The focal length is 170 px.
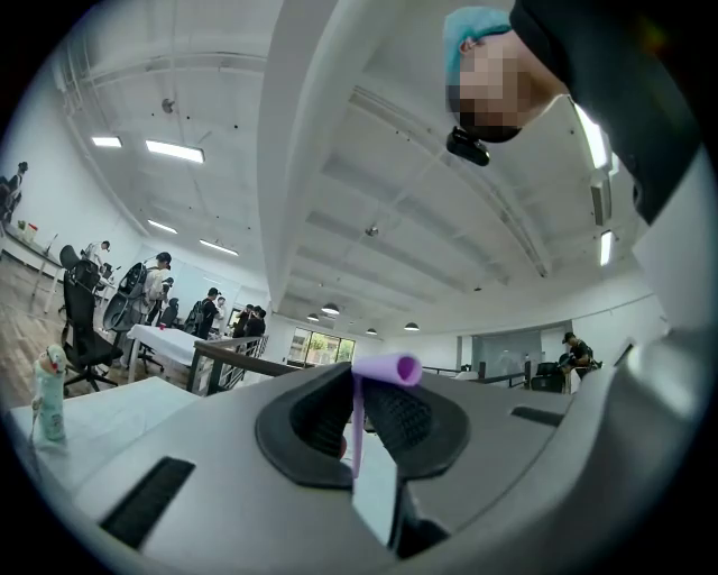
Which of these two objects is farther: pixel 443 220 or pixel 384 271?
pixel 384 271

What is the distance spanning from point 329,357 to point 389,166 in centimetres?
604.8

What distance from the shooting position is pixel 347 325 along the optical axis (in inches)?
250.22

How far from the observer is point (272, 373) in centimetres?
89.0

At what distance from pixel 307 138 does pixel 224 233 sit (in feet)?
15.76

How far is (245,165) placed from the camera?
2246mm

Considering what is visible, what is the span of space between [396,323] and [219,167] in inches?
278.56

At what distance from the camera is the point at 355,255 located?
4.54m

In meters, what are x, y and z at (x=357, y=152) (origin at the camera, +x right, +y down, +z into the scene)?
(-0.004, -1.782, 1.968)

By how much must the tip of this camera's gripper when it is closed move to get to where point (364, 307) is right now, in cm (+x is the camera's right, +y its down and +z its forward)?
(24.9, 92.2, 666.3)

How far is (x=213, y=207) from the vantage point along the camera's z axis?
3.25 m

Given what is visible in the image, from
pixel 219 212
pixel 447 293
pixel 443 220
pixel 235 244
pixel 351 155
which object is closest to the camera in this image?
pixel 351 155

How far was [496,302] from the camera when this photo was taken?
4.16m

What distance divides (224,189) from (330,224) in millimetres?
2435

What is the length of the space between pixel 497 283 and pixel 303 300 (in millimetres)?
6647

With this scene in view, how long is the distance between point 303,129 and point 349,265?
13.922ft

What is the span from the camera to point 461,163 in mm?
1521

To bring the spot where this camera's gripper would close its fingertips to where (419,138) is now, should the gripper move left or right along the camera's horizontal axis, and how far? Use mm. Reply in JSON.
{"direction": "right", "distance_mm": 680}

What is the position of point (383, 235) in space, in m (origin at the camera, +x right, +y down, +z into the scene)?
(0.559, -1.051, 3.617)

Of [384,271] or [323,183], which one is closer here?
[323,183]

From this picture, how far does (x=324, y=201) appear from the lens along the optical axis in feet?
9.77

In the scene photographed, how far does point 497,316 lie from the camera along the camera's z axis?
4.02m

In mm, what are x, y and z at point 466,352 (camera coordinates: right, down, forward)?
(3669, 2341, 4926)

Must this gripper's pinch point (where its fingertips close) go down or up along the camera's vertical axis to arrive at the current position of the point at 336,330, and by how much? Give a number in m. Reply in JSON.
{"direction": "down", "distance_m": 1.738}

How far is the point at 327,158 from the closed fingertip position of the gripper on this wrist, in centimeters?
276.8

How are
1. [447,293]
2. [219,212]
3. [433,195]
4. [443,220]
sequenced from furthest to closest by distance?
1. [447,293]
2. [219,212]
3. [443,220]
4. [433,195]

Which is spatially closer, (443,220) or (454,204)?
(454,204)
